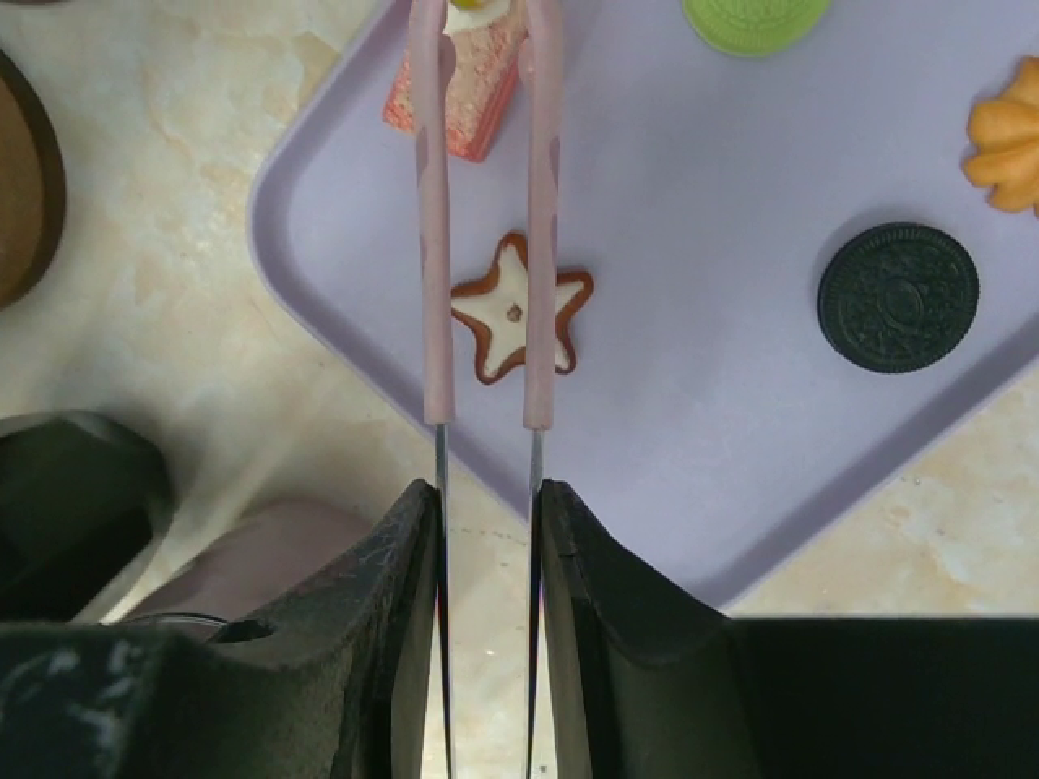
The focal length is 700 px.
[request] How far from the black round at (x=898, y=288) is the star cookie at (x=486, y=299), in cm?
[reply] About 12.8cm apart.
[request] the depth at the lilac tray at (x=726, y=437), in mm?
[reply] Around 245mm.
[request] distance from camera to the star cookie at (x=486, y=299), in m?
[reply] The depth is 0.232m.
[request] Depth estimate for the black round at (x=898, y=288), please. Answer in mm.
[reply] 214mm from the camera.
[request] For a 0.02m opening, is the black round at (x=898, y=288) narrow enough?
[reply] Nope
